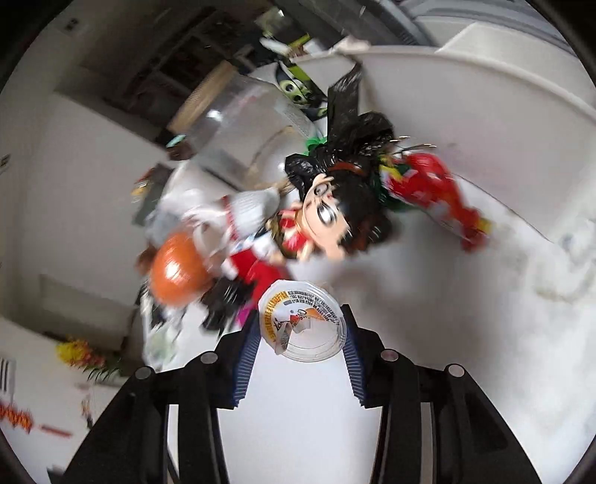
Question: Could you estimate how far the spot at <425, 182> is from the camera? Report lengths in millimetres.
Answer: 113

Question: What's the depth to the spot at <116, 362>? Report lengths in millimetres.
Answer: 1648

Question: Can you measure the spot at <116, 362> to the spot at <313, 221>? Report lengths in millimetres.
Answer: 2711

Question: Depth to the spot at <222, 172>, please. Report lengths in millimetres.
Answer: 214

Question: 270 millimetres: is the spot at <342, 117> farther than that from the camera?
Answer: no

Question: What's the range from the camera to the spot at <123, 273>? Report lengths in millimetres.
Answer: 2566

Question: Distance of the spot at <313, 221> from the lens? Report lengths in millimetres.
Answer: 153

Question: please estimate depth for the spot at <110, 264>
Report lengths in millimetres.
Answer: 2368

